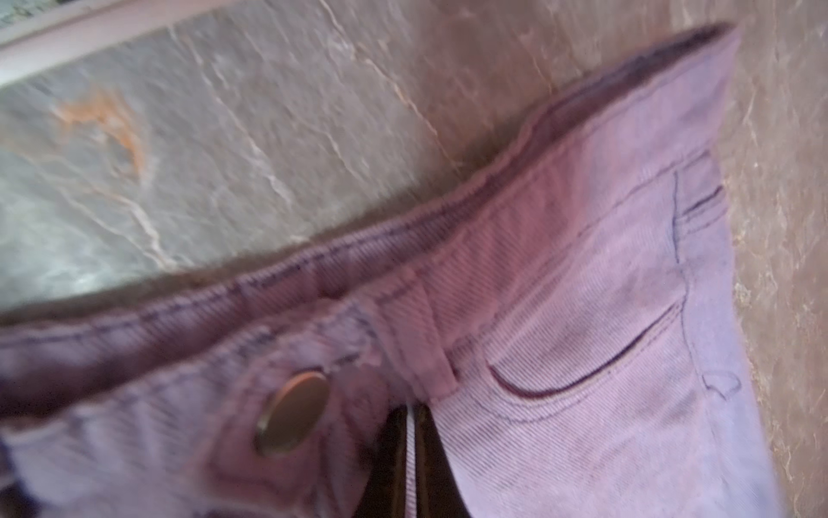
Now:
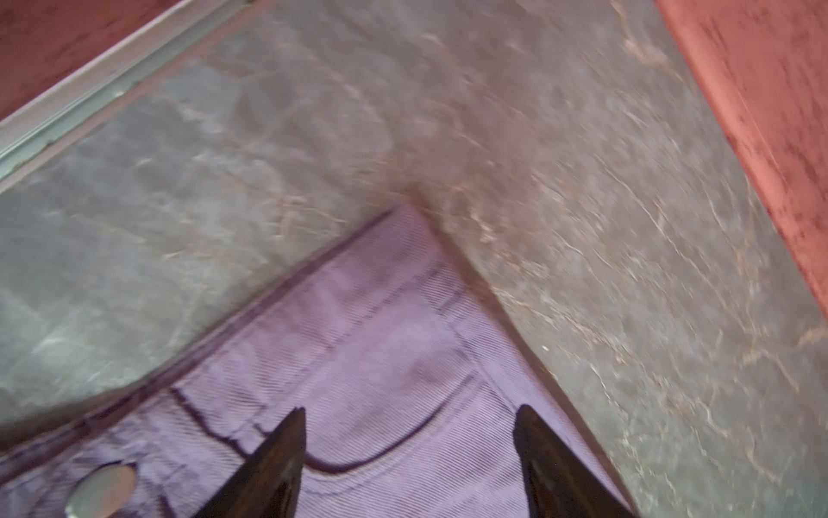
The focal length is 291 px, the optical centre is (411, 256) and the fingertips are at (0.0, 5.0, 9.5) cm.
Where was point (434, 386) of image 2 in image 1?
[645, 310]
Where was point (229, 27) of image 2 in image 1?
out of view
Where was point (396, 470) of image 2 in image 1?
[584, 402]
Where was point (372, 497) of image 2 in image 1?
[558, 431]
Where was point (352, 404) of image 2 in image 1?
[556, 319]
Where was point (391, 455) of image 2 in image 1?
[586, 385]
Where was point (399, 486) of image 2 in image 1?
[580, 421]
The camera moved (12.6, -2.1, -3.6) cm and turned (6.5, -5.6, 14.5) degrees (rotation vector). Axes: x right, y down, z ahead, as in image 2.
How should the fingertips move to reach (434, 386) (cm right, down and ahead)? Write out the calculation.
Match in image 1: (645, 310)
Lens distortion: small
With the camera's turn undone = (645, 310) rotated by (-6.5, 5.6, -14.5) degrees = (712, 280)
Parallax in x = 712 - 434 = 278 px
Pixels from centre = 712 - 411 = 301 px
Depth = (focal length * move right - pixels from centre * move ahead) / parallax = (291 * 12.6 - 301 * (-3.6)) / 278 = (3666.6 - (-1083.6)) / 278 = 4750.2 / 278 = 17.1 cm
Right of the camera ≈ 1.3 cm
Down from the camera ≈ 7.2 cm
Offset = (right, down, depth) - fingertips = (1.3, 7.2, 17.1) - (0.0, 5.0, 9.5) = (1.3, 2.2, 7.6) cm
If I closed now, would that point be between the fingertips? no
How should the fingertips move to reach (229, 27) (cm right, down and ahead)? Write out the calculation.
Match in image 1: out of view, so can't triangulate
Depth by eye ≈ 13.9 cm
Right of the camera ≈ -8.7 cm
Down from the camera ≈ -10.3 cm
Offset = (right, down, depth) - fingertips = (-8.7, -10.3, 13.9) - (0.0, 5.0, 9.5) = (-8.7, -15.3, 4.4) cm
If I closed now, would that point be between the fingertips? no
